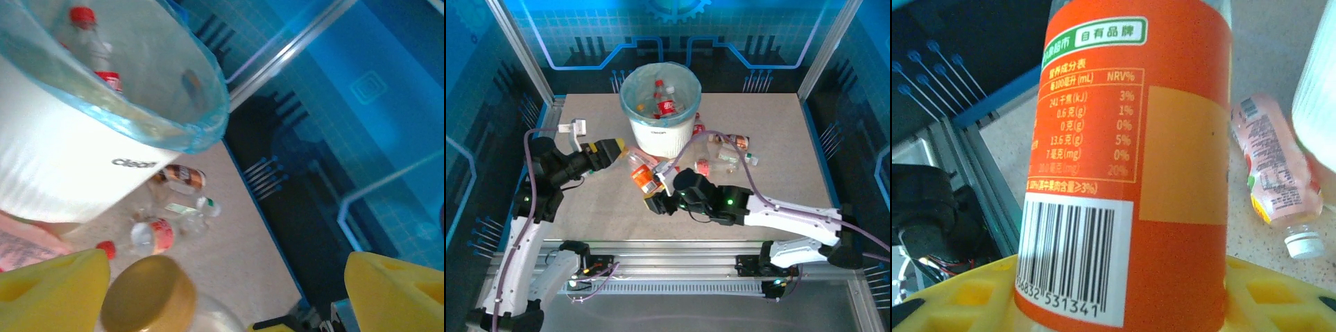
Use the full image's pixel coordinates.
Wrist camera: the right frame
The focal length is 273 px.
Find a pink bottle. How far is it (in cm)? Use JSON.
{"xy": [1273, 166], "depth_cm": 29.5}
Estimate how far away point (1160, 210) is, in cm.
5.9
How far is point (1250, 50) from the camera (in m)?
0.492
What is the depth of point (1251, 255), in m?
0.309
